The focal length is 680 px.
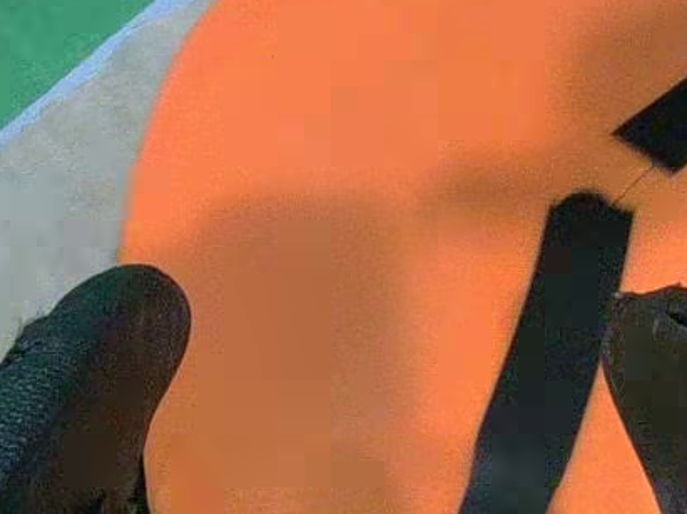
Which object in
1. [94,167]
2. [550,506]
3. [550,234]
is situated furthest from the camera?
[94,167]

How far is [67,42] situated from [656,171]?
0.688ft

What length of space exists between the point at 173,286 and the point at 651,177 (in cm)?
12.0

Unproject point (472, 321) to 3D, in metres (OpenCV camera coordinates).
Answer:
(0.029, 0.015, 0.156)

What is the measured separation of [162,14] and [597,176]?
0.592 feet

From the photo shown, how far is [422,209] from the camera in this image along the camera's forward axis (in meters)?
0.17

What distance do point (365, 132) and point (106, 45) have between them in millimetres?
131

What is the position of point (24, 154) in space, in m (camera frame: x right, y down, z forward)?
(-0.116, -0.037, 0.246)

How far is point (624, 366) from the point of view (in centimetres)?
9.7

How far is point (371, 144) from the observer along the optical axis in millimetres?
188

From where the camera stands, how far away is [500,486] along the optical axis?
13.5cm

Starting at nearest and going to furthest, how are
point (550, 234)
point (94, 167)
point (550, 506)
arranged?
point (550, 506), point (550, 234), point (94, 167)

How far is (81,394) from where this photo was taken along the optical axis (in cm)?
6.7

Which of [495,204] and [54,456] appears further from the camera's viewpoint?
[495,204]

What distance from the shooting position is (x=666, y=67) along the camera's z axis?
0.18m

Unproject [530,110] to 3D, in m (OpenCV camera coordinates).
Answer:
(0.050, -0.039, 0.183)

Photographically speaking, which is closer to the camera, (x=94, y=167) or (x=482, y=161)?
(x=482, y=161)

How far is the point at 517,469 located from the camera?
13.5 cm

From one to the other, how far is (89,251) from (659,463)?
0.17 m

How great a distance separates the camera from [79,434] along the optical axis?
0.219 feet

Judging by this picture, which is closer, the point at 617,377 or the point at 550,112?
the point at 617,377

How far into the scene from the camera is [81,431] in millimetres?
67
